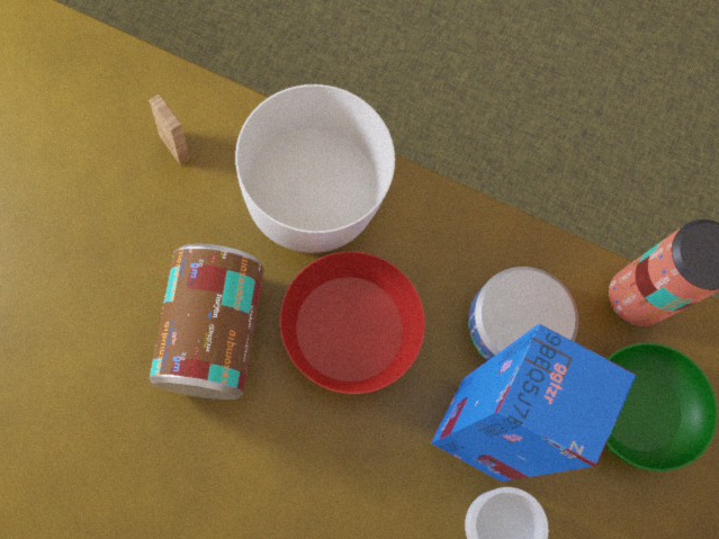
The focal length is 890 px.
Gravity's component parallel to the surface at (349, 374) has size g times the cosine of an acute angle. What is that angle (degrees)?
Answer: 90 degrees
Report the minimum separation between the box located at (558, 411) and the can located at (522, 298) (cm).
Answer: 2.2 centimeters
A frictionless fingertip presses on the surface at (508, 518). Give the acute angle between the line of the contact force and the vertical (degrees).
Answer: 0 degrees
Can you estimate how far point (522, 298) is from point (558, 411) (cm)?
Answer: 22.1 centimeters
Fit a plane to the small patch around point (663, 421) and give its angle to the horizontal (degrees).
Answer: 0 degrees
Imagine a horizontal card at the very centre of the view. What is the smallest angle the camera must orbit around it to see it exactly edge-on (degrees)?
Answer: 73 degrees
